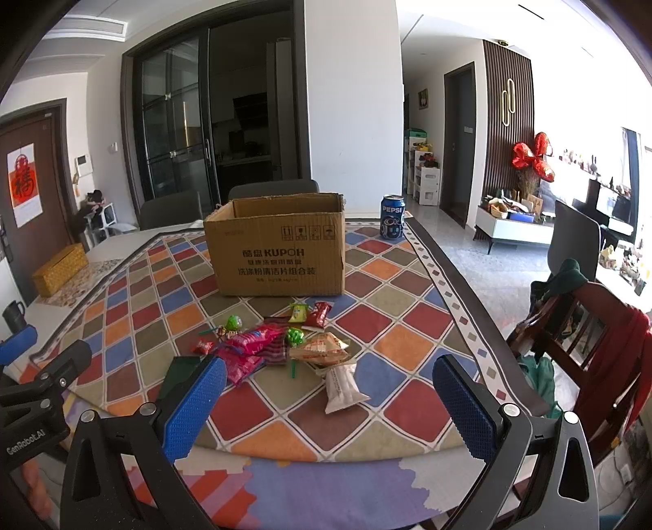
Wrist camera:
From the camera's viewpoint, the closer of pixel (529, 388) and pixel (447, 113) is pixel (529, 388).
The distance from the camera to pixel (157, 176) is one hundred sixty-two centimetres.
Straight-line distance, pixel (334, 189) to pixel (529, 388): one hundred fifty-five centimetres.
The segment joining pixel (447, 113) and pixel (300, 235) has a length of three hundred sixty-four centimetres.
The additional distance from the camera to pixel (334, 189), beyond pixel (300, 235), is one hundred twenty centimetres.
